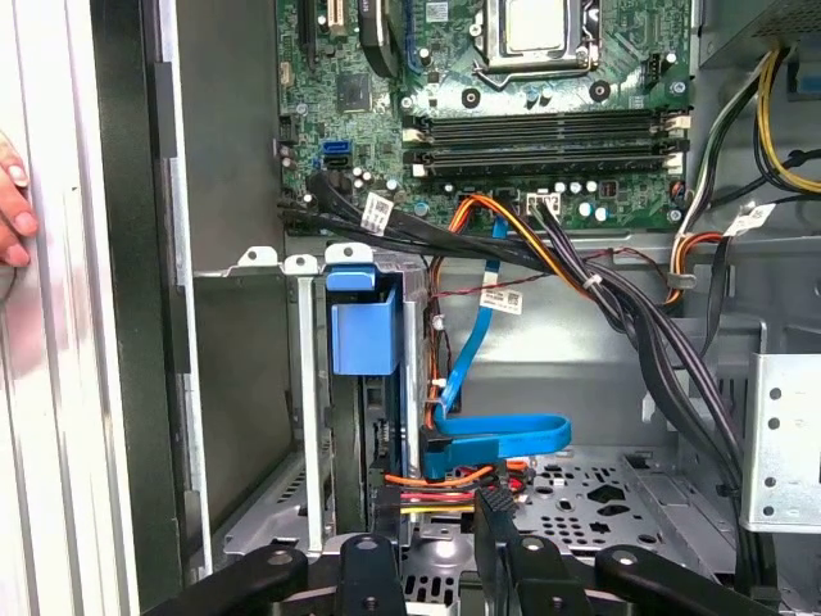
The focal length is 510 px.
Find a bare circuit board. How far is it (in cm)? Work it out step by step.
Position in the image: (583, 140)
Edge pixels: (280, 114), (685, 114)
Apparent span = 685 - 280 = 405 px
True span ≈ 23.8 cm
Distance = focal length × true span / apparent span = 510 × 23.8 / 405 = 30.0 cm
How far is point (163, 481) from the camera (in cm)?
18.3
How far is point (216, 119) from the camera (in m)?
0.24
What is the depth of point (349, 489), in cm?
19.8
